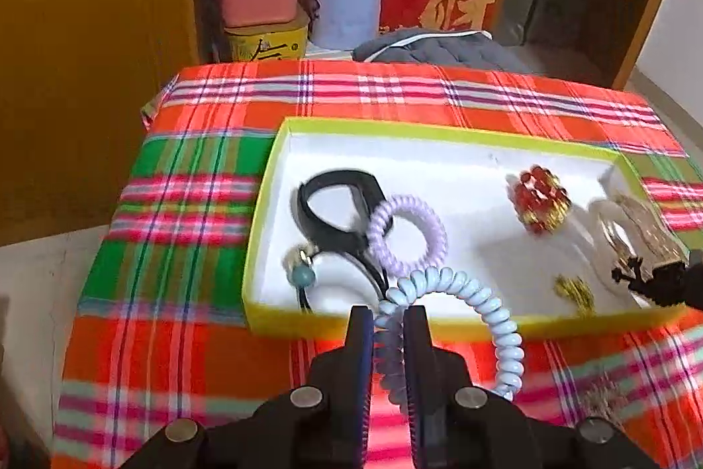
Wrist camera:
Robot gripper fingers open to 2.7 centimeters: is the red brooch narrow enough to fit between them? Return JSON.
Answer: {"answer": false}
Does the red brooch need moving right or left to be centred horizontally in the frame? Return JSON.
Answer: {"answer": "left"}
